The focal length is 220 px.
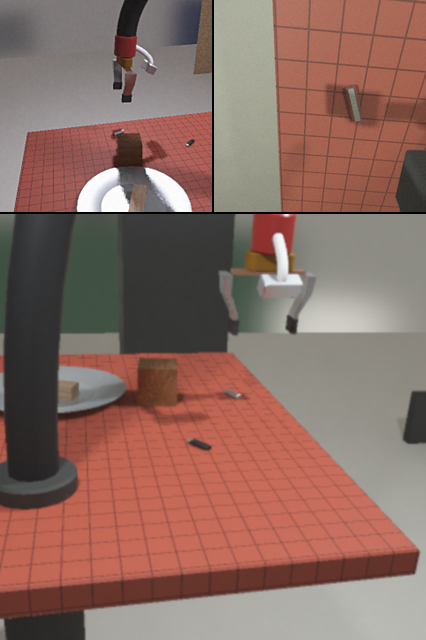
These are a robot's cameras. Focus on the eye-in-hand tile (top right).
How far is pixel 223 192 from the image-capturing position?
165.5 cm

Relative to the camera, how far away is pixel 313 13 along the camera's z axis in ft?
0.53

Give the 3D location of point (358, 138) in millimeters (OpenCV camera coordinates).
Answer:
(38, 32, 213)

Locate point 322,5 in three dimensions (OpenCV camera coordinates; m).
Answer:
(0.002, -0.072, 0.160)

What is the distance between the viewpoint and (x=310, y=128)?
0.21m

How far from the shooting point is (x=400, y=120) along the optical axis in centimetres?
20.1

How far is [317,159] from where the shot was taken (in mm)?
228

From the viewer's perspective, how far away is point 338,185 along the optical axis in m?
0.24

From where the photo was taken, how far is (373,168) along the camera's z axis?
0.23m

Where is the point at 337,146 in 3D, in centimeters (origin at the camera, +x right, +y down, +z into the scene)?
(1.8, 4.1, 21.8)

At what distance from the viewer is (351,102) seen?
186mm

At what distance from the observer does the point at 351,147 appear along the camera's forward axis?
8.61 inches
